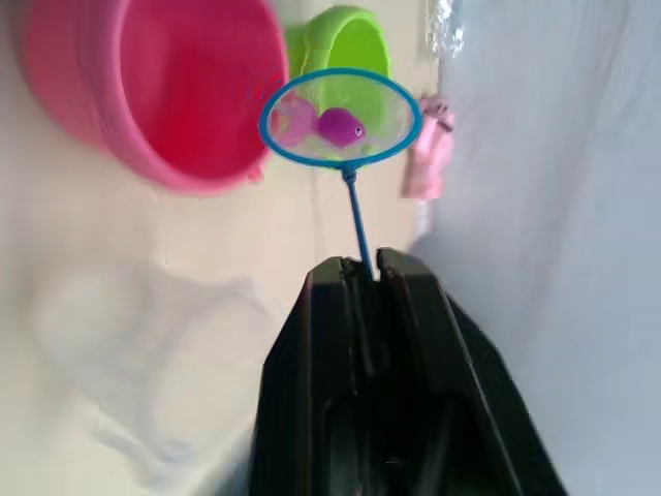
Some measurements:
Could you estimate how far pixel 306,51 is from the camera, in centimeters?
Roughly 28.7 centimeters
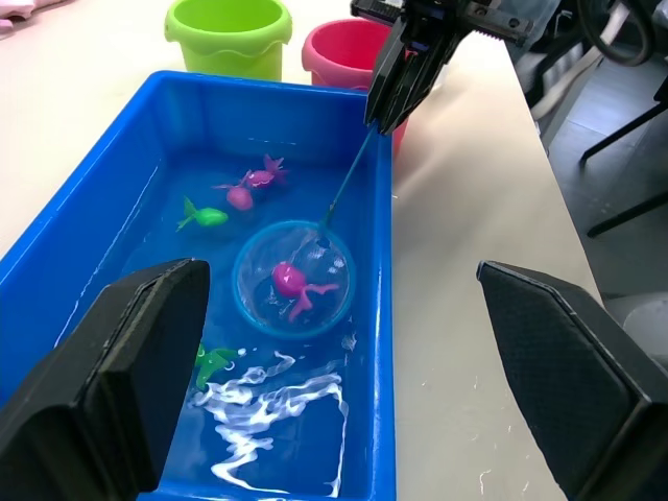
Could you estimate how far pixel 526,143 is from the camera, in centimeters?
Roughly 41.9 centimeters
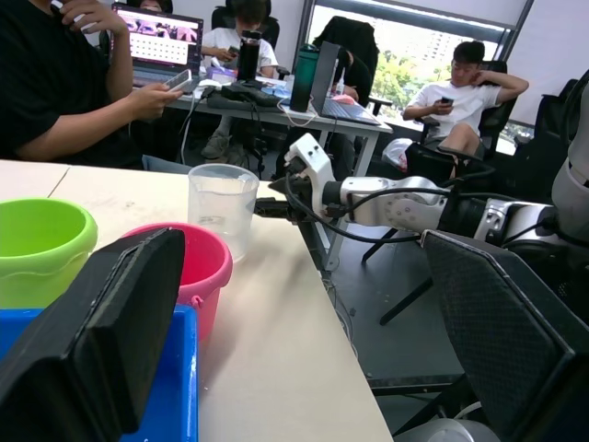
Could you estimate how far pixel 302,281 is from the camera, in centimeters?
Roughly 46.7 centimeters
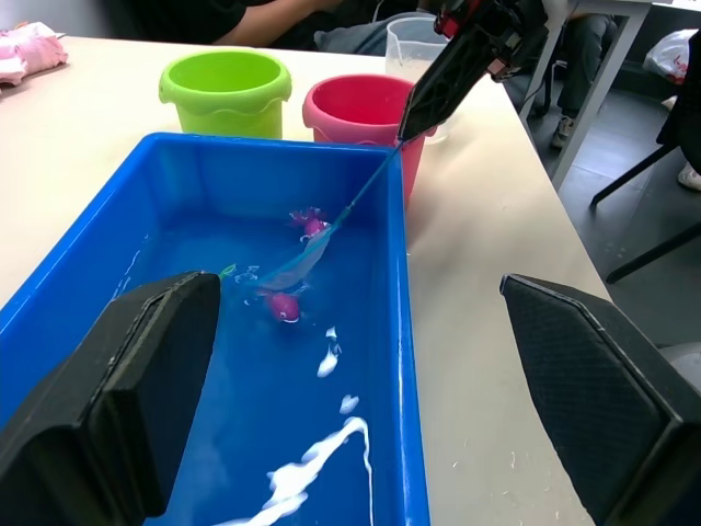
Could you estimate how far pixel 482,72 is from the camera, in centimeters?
Roughly 25.2 centimeters
